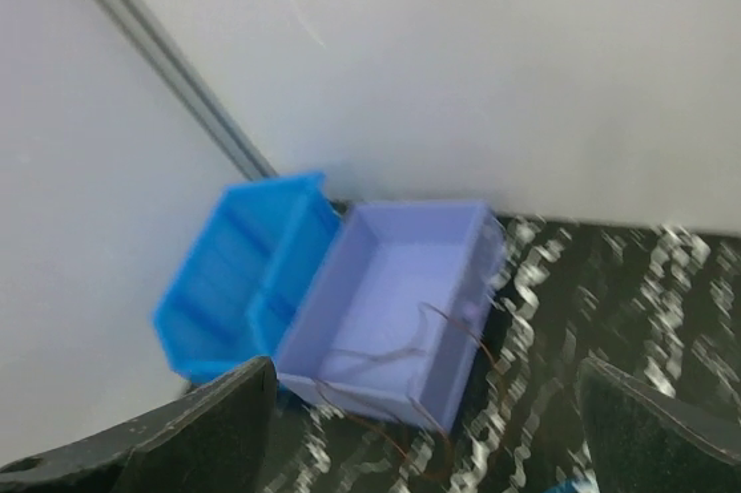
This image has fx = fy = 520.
Input: Is the pale lilac bin at (401, 257) narrow enough to fit between fingers that open to 10 inches? Yes or no?
Output: Yes.
Input: In camera terms, the target is the pale lilac bin at (401, 257): what left/right, up/down and forward/back move should the bright blue bin at (229, 307) make to get there? (in inches)
Output: Right by 8.5 inches / up by 2.4 inches / back by 0.8 inches.
